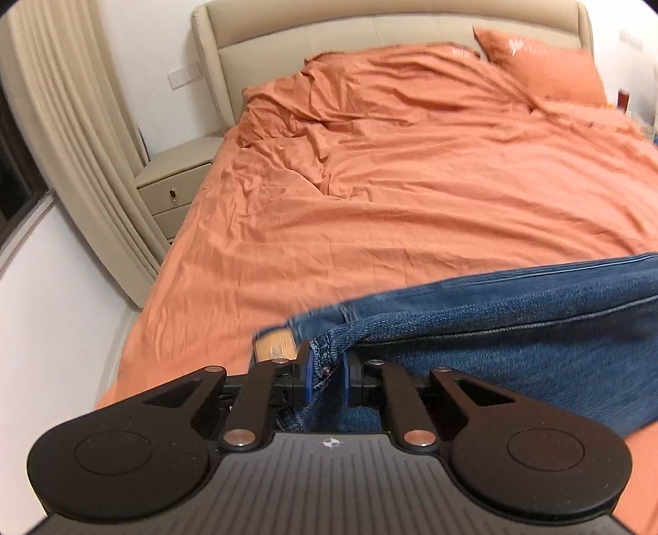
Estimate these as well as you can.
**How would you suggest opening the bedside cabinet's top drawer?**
Take hold of the small knob on its front and pull it gently straight out.

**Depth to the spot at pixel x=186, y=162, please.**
1.120 m

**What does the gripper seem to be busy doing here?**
It seems to be gripping a pair of blue jeans on the bed, perhaps to fold or move them.

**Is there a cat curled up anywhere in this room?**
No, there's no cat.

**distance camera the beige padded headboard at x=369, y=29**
0.895 m

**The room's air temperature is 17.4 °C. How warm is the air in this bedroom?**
17.4 °C

